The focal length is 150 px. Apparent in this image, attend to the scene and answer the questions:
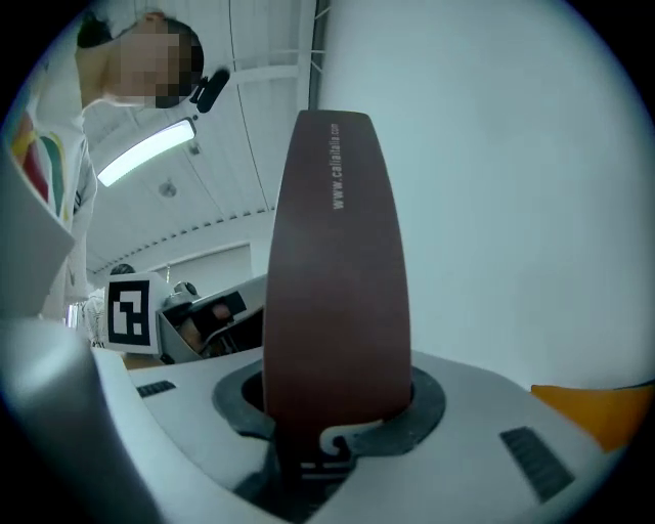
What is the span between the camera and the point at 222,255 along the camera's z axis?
2295 mm

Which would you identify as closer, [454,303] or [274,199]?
[454,303]

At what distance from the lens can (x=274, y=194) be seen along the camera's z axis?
2.241 meters

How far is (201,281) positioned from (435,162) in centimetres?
300.6

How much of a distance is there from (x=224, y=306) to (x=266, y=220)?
261.9cm

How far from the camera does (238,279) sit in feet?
7.135

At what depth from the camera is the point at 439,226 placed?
441 mm

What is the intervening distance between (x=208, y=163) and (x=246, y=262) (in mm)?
1504

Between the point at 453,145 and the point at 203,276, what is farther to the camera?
the point at 203,276

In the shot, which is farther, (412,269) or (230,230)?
(230,230)

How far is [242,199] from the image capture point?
6.784 feet

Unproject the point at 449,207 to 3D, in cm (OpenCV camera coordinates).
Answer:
(36.3, -16.2, 38.6)

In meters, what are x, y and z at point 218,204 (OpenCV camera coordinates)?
(-1.664, -0.849, 1.961)

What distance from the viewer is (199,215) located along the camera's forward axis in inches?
77.54

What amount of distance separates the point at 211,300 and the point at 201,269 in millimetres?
2851

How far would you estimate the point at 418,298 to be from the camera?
1.982 feet

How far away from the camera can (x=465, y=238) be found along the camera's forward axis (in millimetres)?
360
